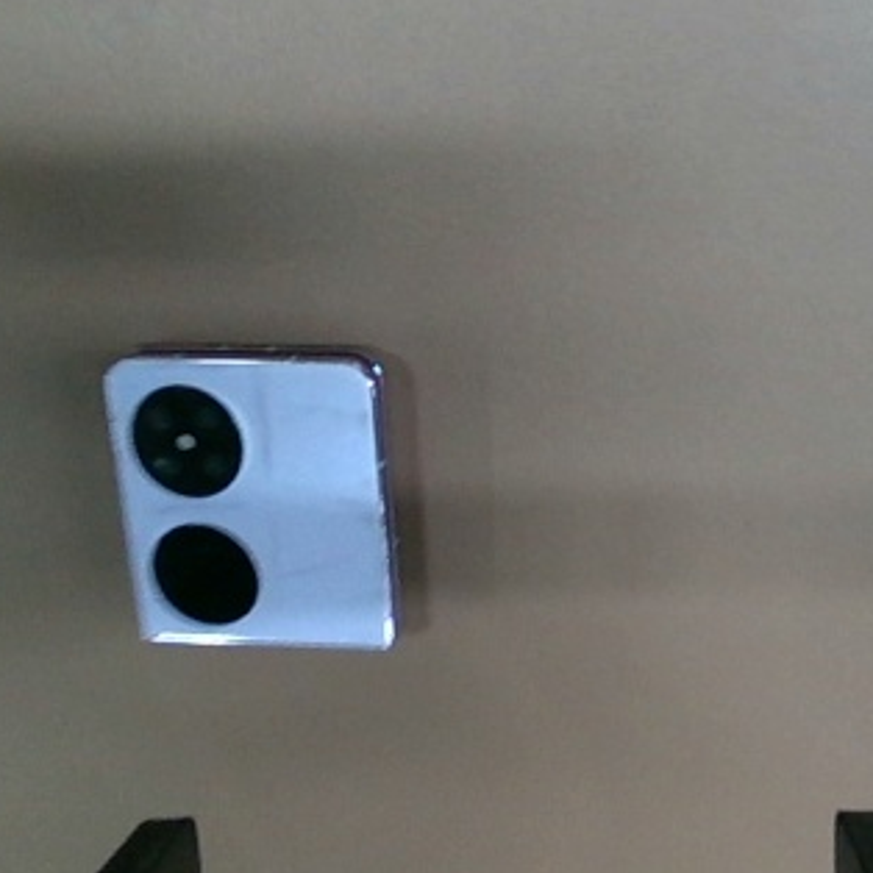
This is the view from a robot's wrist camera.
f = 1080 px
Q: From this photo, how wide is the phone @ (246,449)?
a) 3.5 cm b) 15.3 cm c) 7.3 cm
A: c
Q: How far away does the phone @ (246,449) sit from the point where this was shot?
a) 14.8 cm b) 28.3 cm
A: b
